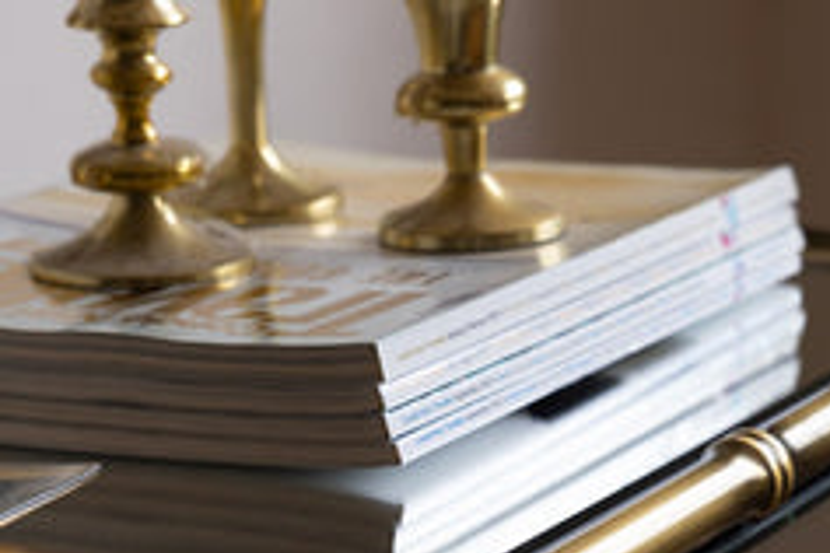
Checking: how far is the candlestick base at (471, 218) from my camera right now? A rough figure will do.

1.6m.

